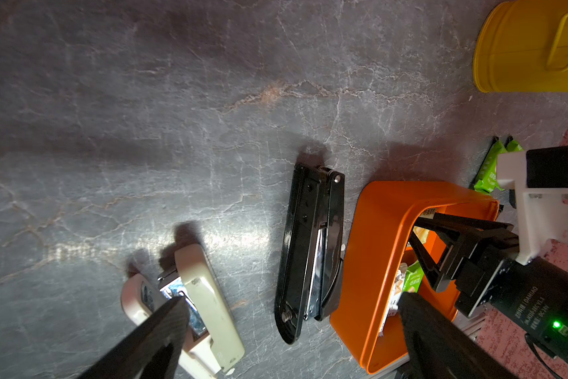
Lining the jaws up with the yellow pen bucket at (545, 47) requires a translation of two hundred thirty-four millimetres to the right and ninety-seven millimetres up.
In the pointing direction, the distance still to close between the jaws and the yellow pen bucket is one hundred seventy-four millimetres.
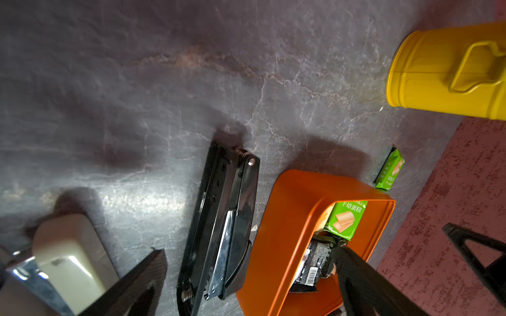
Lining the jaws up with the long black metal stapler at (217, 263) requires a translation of thirty millimetres to the left and sixty-three millimetres down.
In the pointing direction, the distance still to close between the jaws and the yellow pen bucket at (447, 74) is one hundred forty-four millimetres.
